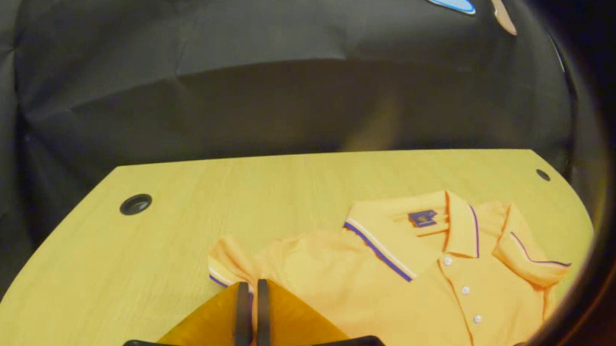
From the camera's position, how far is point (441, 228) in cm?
22.6

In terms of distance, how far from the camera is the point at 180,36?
32.6 centimetres

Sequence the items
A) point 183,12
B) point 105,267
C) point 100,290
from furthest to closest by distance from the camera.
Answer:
1. point 183,12
2. point 105,267
3. point 100,290

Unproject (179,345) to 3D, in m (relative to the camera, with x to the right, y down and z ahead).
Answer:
(-0.041, 0.072, 0.054)

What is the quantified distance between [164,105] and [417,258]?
493 mm

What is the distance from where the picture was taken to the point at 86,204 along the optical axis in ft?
0.89

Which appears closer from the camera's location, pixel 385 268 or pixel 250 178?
pixel 385 268

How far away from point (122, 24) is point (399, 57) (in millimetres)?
563

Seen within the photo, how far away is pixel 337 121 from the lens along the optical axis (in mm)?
431

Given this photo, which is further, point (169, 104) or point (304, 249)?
point (169, 104)

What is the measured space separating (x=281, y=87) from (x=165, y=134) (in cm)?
26.1

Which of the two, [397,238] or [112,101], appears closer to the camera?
[397,238]

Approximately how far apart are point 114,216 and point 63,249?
4.21 inches

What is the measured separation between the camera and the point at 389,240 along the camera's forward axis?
0.21 m

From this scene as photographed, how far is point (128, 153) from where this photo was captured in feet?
1.41

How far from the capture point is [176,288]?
0.17m

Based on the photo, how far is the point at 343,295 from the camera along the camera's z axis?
164mm

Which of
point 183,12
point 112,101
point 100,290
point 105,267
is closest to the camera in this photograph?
point 100,290

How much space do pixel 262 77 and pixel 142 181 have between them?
30.3cm

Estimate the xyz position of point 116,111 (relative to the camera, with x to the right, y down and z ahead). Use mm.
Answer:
(-408, -162, 375)

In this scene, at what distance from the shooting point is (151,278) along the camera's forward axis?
0.583 ft

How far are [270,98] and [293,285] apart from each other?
0.35 meters

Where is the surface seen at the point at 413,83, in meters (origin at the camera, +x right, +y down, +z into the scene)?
(0.217, -0.194, 0.403)
